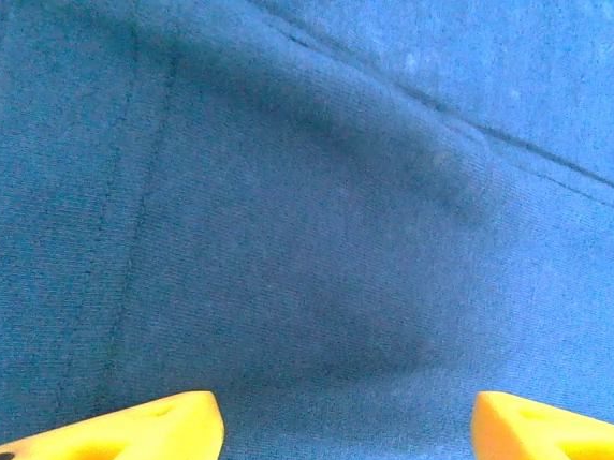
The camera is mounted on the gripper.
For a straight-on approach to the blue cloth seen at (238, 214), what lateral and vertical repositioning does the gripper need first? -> Approximately 0.023 metres left and 0.040 metres up.
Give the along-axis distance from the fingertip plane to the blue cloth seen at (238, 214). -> The blue cloth seen at (238, 214) is 0.018 metres ahead.
